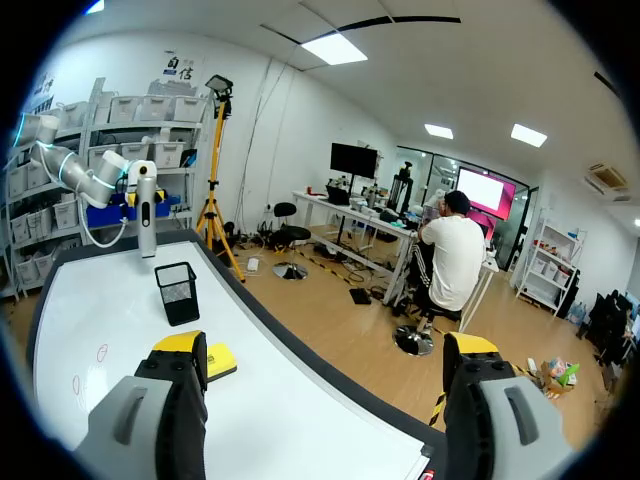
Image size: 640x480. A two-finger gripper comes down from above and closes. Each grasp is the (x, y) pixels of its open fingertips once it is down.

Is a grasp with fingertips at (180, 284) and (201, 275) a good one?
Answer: Yes

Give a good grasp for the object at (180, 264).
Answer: [[156, 293], [197, 283]]

